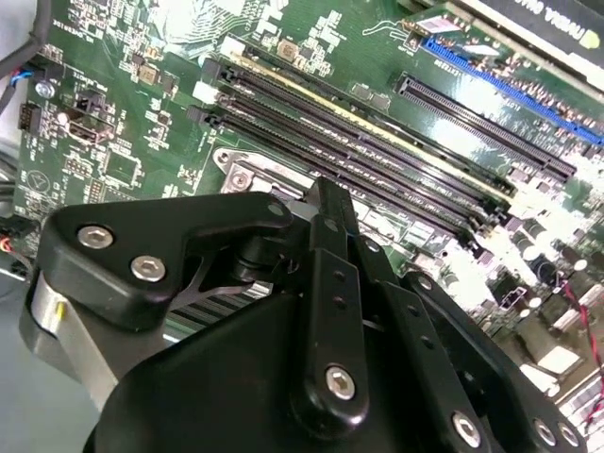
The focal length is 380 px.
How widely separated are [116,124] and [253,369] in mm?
159

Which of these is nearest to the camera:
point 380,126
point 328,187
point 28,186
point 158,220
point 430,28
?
point 158,220

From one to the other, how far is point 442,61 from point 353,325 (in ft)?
0.429

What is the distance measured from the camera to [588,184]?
18.0 cm

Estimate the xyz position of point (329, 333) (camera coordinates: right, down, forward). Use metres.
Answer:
(0.006, 0.022, 0.074)

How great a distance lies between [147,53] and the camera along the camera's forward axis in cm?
16.6

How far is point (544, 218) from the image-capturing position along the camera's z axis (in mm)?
189

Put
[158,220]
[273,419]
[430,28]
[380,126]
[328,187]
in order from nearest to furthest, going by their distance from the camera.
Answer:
[273,419], [158,220], [430,28], [328,187], [380,126]

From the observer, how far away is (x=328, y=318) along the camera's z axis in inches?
3.06

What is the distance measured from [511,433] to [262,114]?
0.147 meters

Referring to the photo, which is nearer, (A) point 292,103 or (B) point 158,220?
(B) point 158,220

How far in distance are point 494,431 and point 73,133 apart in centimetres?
19.5

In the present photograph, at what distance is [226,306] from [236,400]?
16.9 centimetres

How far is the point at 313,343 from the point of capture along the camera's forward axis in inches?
2.73

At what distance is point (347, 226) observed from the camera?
0.134 meters

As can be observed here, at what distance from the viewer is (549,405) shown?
0.090 metres

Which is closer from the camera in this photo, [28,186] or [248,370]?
[248,370]

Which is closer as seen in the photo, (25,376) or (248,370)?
(248,370)

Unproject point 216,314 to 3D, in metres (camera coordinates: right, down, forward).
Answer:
(-0.051, 0.056, 0.227)

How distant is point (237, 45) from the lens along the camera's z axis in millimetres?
146

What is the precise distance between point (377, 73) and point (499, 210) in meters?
0.085

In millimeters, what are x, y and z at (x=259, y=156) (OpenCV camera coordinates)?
(-20, -33, 182)

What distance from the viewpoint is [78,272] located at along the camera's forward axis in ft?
0.223
